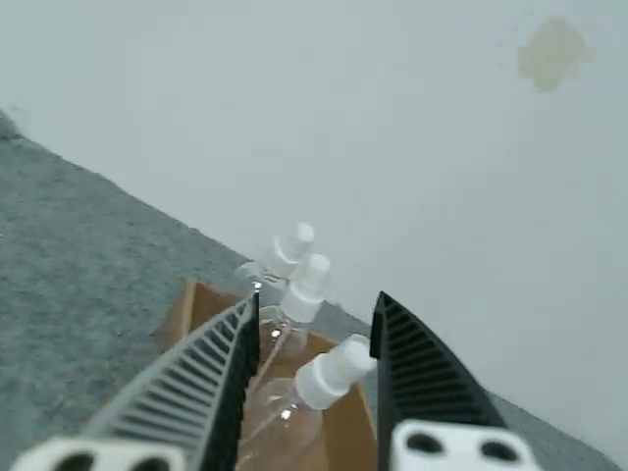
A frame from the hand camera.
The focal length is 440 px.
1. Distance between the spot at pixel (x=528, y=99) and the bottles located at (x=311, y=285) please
0.374 metres
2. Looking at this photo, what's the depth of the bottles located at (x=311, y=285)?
0.290 metres
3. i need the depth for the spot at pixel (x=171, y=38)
0.469 metres
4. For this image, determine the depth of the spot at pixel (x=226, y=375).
0.095 metres
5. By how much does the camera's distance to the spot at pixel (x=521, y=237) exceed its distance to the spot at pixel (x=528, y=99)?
0.083 metres
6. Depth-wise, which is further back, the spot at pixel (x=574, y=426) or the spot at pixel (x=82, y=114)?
the spot at pixel (x=574, y=426)
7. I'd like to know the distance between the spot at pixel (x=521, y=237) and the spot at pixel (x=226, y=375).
0.572 metres
